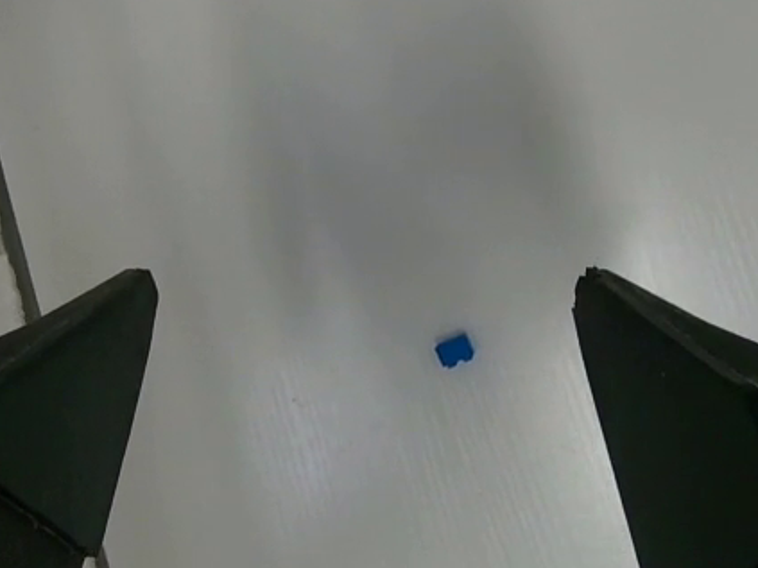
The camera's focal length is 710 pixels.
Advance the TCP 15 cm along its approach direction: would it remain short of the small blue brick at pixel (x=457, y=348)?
no
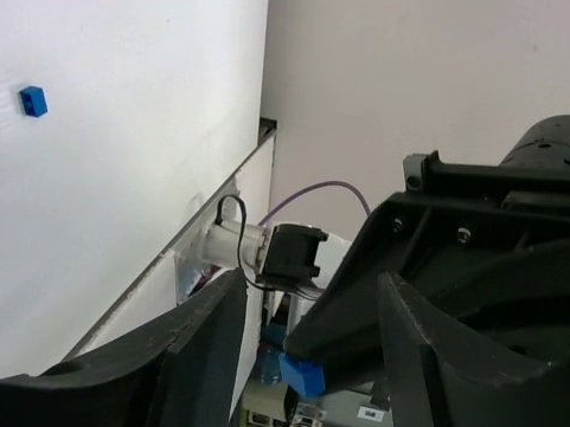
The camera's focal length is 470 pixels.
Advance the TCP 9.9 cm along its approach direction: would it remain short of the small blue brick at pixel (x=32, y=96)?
yes
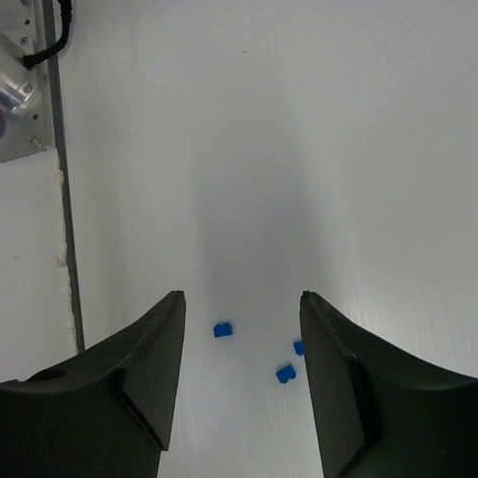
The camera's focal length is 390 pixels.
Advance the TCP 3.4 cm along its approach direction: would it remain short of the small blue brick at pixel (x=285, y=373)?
yes
